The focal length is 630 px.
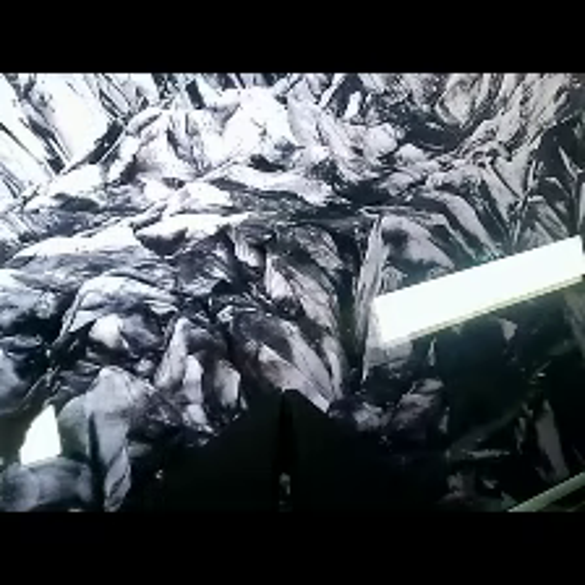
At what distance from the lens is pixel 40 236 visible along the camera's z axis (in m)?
0.417

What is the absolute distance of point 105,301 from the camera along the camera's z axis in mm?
433

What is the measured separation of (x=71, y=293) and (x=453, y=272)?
1.044ft

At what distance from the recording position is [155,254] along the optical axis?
0.446 m

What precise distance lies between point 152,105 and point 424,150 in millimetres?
232

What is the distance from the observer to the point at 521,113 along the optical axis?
1.883ft

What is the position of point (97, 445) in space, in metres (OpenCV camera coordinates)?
(-0.121, 0.097, 0.429)

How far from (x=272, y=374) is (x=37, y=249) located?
19.1 cm

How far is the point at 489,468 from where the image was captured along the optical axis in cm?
55.6

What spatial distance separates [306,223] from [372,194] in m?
0.065

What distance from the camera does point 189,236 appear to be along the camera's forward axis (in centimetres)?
45.5

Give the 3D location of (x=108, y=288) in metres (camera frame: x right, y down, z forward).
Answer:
(-0.115, -0.010, 0.434)

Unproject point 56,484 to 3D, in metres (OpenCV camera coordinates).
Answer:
(-0.145, 0.121, 0.418)

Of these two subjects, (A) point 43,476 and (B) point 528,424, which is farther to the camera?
(B) point 528,424

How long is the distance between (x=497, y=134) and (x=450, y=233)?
4.12 inches

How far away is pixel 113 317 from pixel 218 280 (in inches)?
3.16

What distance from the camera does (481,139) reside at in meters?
0.557

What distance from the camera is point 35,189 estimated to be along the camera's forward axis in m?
0.415

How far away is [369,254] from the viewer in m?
0.514
